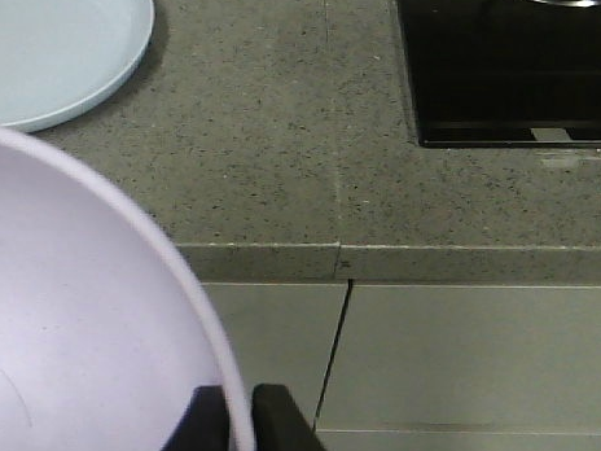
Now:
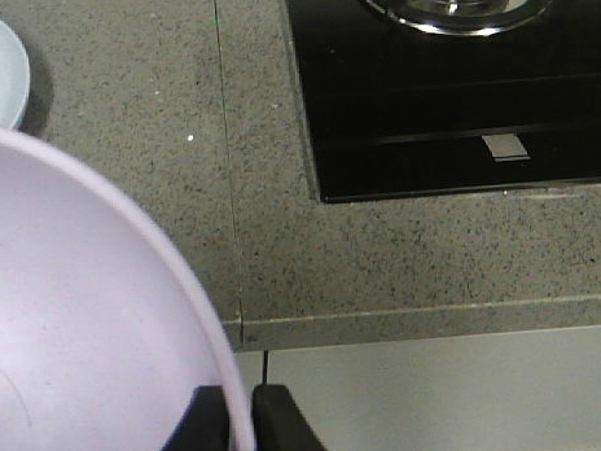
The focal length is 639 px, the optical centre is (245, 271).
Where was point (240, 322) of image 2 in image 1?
[338, 245]
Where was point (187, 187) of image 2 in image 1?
[291, 124]
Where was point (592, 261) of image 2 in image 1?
out of view
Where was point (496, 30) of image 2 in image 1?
[595, 2]
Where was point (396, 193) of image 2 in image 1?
[493, 142]
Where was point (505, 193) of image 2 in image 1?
[598, 151]
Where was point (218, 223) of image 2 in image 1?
[320, 157]
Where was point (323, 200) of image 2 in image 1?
[421, 144]
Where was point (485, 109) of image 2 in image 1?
[581, 73]
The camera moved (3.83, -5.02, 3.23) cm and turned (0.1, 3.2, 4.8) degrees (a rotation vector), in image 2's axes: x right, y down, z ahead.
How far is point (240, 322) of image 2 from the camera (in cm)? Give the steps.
Match in image 1: (338, 245)
Lens distortion: small
With the camera's turn undone = (338, 245) rotated by (-0.1, -3.2, -4.8) degrees = (299, 240)
Parallax in y = 240 - 322 = -82 px
Pixels from centre = 240 - 271 = -31 px
Depth = (focal length × move down - pixels from centre × move ahead) / parallax = (639 × (-5.02) - (-31) × 3.23) / (-82) = (-3207.78 - (-100.13)) / (-82) = -3107.65 / (-82) = 37.9 cm
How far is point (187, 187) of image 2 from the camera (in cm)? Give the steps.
Match in image 1: (291, 124)
Lens distortion: small
With the camera's turn undone = (291, 124) rotated by (-0.1, -3.2, -4.8) degrees = (243, 124)
Parallax in y = 124 - 187 = -63 px
Pixels from centre = 124 - 271 = -147 px
Depth = (focal length × move down - pixels from centre × move ahead) / parallax = (639 × (-5.02) - (-147) × 3.23) / (-63) = (-3207.78 - (-474.81)) / (-63) = -2732.97 / (-63) = 43.4 cm
